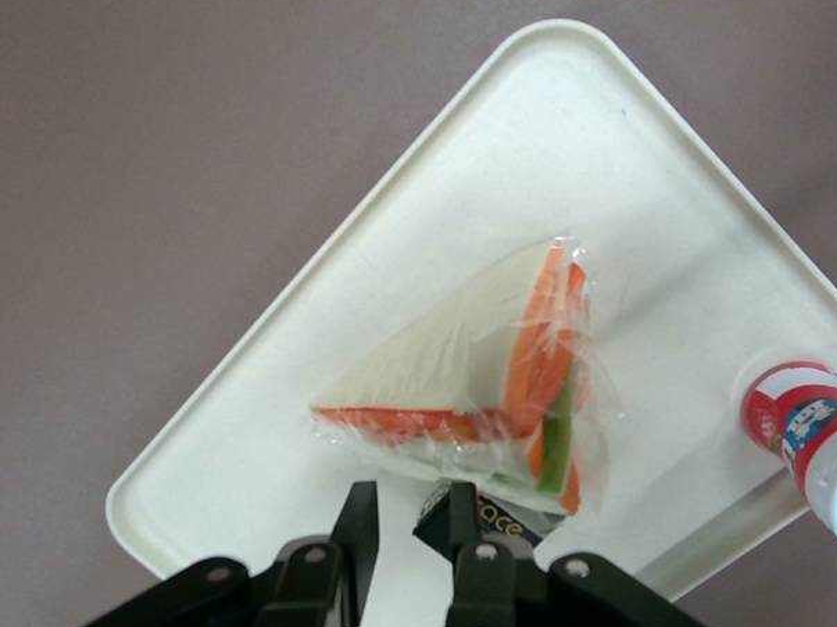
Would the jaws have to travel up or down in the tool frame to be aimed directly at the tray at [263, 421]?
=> down
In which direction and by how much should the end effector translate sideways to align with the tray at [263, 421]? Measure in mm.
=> 97 mm to the left
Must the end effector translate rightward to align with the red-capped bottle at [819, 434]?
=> yes
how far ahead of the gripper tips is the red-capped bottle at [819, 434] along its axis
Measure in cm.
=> 5.7 cm
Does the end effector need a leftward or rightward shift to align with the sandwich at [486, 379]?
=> right
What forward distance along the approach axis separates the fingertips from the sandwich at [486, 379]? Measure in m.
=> 0.015 m
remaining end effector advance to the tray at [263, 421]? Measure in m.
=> 0.146 m
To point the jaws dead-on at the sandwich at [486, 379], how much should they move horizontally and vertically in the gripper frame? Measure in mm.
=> 21 mm to the right and 35 mm up
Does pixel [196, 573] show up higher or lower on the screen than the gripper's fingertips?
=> lower
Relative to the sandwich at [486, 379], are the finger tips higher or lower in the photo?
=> lower
